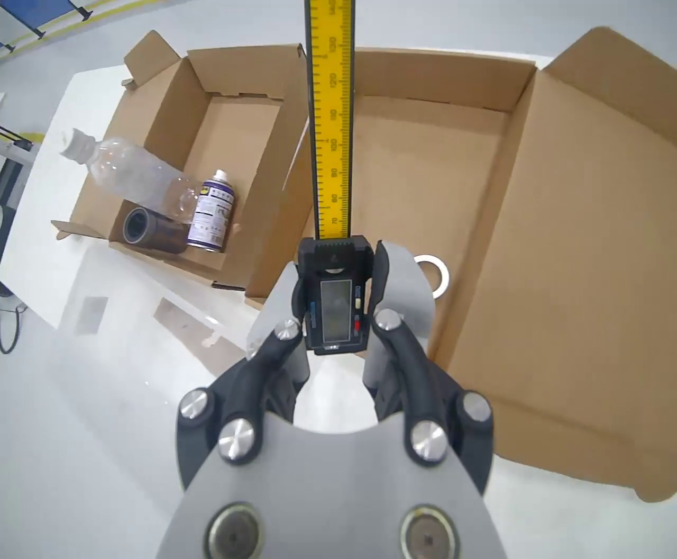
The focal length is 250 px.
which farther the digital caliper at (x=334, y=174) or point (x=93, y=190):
point (x=93, y=190)
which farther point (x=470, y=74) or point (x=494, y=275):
point (x=470, y=74)
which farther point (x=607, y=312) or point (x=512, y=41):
point (x=512, y=41)
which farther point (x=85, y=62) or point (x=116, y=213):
point (x=85, y=62)
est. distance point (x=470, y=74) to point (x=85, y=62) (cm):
389.5
